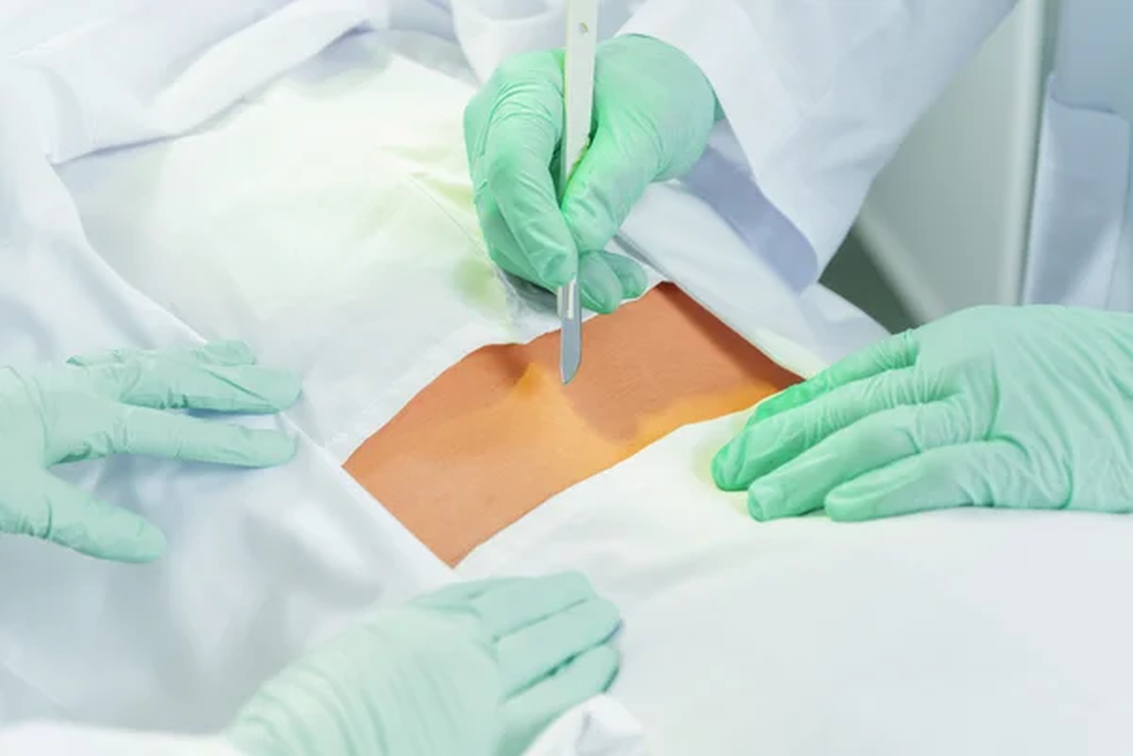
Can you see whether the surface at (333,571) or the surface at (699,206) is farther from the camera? the surface at (699,206)
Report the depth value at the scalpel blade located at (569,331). 77.1 centimetres
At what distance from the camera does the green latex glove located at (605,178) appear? 79.2 centimetres
